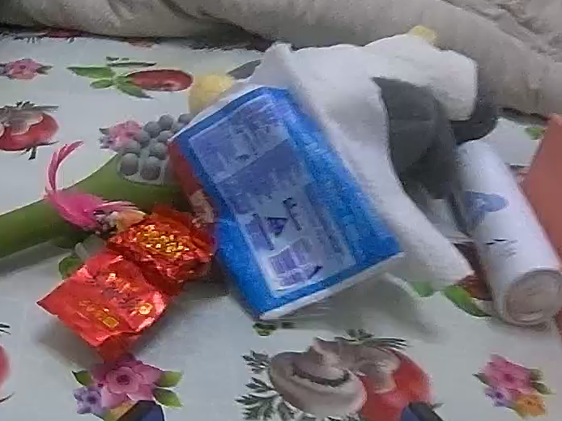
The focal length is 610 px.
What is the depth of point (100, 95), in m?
0.56
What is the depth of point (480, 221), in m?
0.49
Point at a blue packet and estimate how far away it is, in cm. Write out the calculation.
Location: (295, 227)
Edge pixels: (219, 107), (333, 292)
Size in the image = sqrt((333 - 219)**2 + (292 - 107)**2) = 217 px
Real size ~ 14.4 cm
Depth = focal length * real size / size in the image = 610 * 14.4 / 217 = 40.5 cm
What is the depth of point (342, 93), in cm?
40.4
